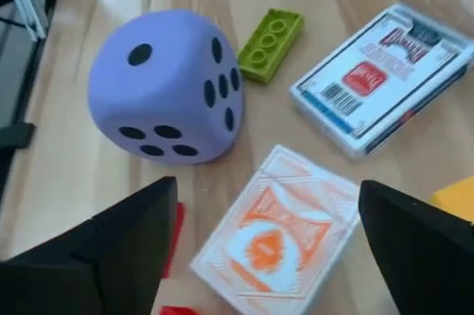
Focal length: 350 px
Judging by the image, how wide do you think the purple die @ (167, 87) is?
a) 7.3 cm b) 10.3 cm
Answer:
b) 10.3 cm
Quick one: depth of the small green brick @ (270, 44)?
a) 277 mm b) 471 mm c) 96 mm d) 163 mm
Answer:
a) 277 mm
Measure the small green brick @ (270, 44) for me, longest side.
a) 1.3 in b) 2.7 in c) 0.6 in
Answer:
b) 2.7 in
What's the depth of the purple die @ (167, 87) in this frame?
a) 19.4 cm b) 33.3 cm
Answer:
a) 19.4 cm
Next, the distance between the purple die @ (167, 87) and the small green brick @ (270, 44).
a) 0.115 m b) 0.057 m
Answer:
a) 0.115 m
